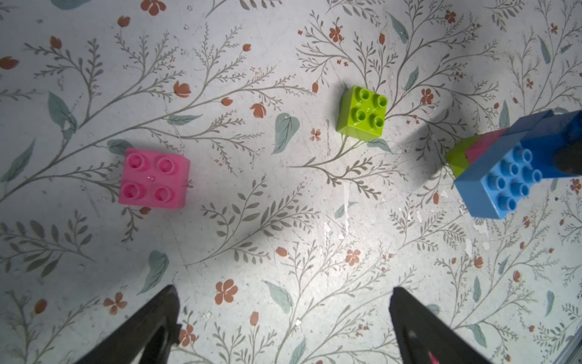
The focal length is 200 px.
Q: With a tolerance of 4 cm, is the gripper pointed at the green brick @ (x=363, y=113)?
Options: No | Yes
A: No
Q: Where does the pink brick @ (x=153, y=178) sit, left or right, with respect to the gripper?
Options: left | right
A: left
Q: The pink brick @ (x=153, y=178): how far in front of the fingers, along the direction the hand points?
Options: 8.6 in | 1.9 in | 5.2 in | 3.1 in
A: 1.9 in
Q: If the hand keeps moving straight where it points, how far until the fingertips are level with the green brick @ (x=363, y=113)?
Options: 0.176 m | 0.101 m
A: 0.101 m
